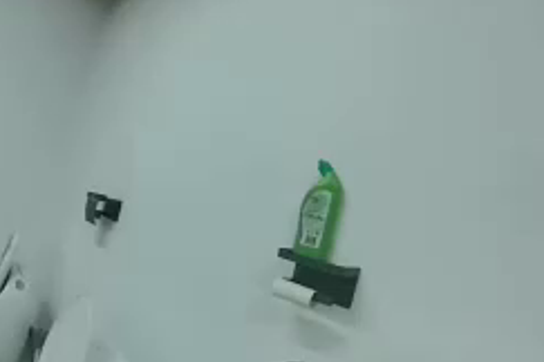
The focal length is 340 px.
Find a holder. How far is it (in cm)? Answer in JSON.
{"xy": [334, 289], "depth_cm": 75.6}
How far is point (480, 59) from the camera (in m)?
0.666
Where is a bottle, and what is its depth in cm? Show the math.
Pixel: (319, 217)
Edge pixels: (311, 257), (329, 165)
Span in the image = √((329 − 311)² + (257 − 165)²) = 94 px
Real span ≈ 22.0 cm
Distance from the camera = focal length × real span ÷ span in the image = 340 × 22.0 ÷ 94 = 79.6 cm
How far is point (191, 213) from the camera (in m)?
1.122
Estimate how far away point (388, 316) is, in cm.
67.2
